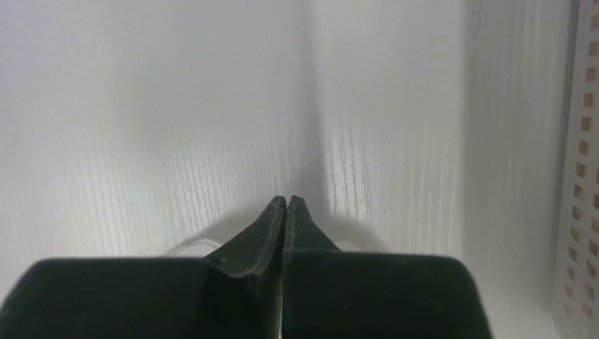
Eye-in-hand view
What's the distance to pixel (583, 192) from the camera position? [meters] 0.148
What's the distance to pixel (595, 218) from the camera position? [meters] 0.143
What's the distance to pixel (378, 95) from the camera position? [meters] 0.155
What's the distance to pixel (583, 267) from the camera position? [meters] 0.152
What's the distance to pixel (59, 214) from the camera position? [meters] 0.166
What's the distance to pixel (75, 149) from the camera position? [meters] 0.159
